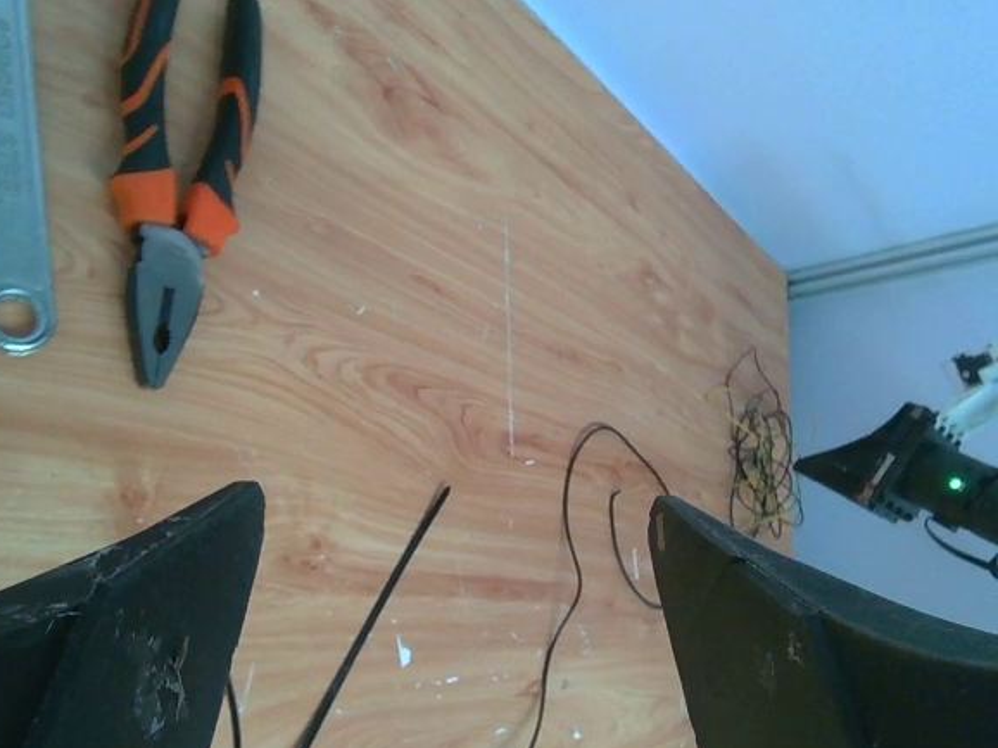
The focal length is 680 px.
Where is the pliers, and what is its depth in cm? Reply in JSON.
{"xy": [175, 240], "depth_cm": 28.5}
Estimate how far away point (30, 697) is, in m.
0.070
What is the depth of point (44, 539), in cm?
25.3
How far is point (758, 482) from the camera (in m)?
0.760
